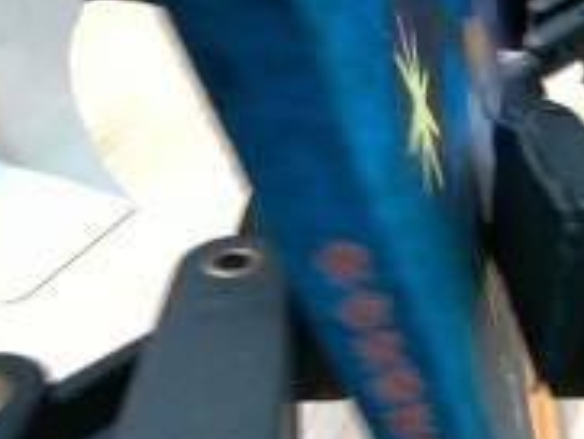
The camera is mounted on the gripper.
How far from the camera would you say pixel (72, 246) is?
14.5in
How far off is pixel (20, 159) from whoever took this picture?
16.9in
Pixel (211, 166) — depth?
16.9in
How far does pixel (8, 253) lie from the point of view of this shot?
14.5in
